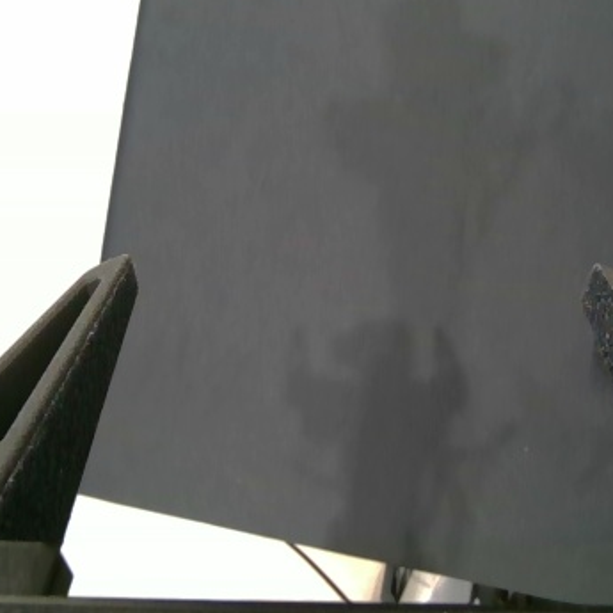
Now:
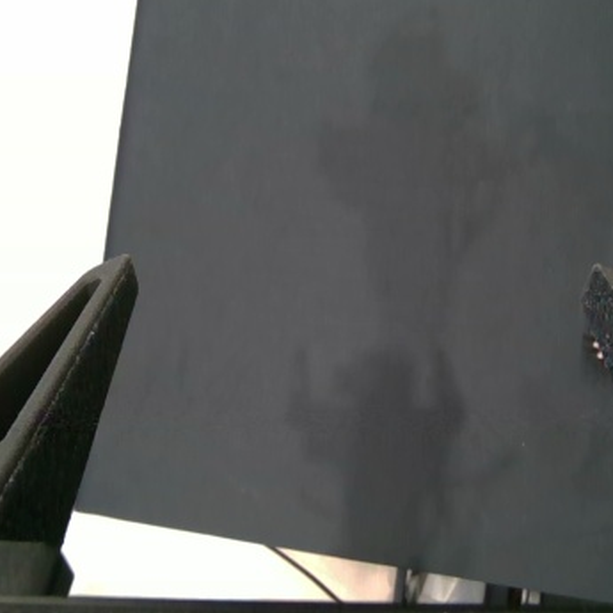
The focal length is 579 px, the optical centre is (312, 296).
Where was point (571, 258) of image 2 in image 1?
[586, 257]
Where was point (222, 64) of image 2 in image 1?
[232, 39]
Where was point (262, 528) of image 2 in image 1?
[259, 516]
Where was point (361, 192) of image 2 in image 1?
[373, 180]
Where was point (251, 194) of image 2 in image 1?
[258, 177]
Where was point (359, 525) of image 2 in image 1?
[358, 518]
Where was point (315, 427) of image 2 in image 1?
[317, 419]
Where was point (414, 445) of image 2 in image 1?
[417, 440]
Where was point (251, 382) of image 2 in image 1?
[253, 371]
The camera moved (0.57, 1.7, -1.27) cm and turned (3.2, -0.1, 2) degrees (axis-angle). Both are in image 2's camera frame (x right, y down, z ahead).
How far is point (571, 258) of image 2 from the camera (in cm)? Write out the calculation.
Same point in image 1: (586, 257)
Lens distortion: small
With the camera's turn undone = (586, 257) rotated by (-3.2, 0.1, -2) degrees = (586, 280)
Parallax in y = 280 - 258 = 22 px
Pixels from centre = 280 - 296 = -16 px
Depth = (focal length × move down - pixels from centre × move ahead) / parallax = (579 × 1.7 - (-16) × (-1.27)) / 22 = (984.3 - 20.32) / 22 = 963.98 / 22 = 43.8 cm
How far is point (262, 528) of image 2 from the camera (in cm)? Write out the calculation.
Same point in image 1: (259, 516)
Lens distortion: small
With the camera's turn undone = (259, 516) rotated by (-3.2, 0.1, -2) degrees = (267, 556)
Parallax in y = 556 - 528 = 28 px
Pixels from centre = 556 - 296 = 260 px
Depth = (focal length × move down - pixels from centre × move ahead) / parallax = (579 × 1.7 - 260 × (-1.27)) / 28 = (984.3 - (-330.2)) / 28 = 1314.5 / 28 = 46.9 cm
